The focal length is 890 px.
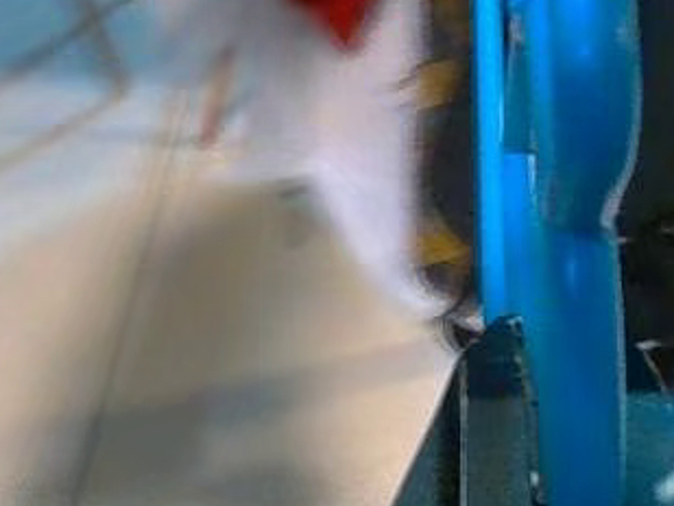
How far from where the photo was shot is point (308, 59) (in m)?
0.643

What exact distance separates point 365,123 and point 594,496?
24.02 inches

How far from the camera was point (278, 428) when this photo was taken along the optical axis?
0.940 m

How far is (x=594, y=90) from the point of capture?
2.50 inches

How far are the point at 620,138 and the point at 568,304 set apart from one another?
14mm

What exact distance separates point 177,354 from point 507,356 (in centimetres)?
92.1

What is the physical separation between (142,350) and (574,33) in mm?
957

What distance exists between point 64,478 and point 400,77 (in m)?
0.537

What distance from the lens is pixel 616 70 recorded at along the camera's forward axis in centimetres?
6.3

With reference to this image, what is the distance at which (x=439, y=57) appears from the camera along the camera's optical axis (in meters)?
0.603

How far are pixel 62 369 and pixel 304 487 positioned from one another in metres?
0.282

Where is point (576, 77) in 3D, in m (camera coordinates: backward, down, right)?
(-0.063, -0.013, 0.018)

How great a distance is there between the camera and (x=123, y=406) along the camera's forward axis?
949mm

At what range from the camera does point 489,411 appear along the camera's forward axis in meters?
0.078

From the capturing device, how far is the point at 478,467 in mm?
73

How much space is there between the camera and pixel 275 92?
0.670m

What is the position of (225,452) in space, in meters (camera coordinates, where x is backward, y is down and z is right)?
(-0.924, 0.200, -0.108)

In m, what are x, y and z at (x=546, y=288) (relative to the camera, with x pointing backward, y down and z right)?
(-0.069, 0.003, 0.017)
